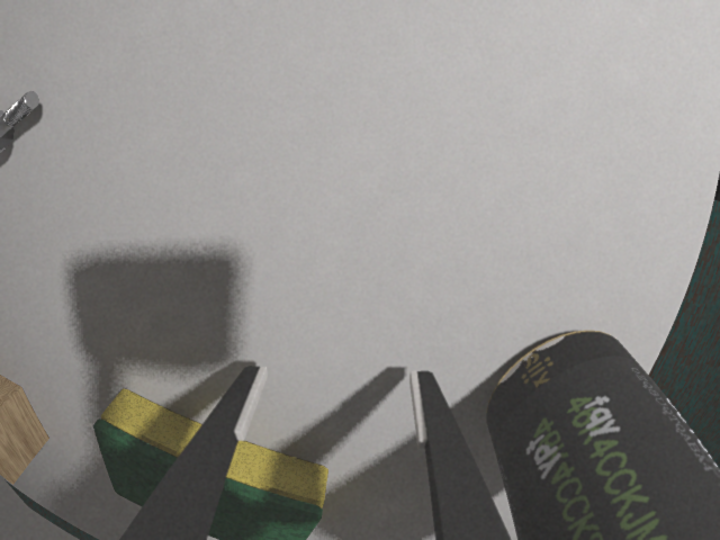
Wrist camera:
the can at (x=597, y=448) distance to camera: 3 inches.
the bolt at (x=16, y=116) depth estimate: 3 inches.
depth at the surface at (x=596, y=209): 4 inches.
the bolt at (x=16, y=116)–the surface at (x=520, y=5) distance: 7 inches.
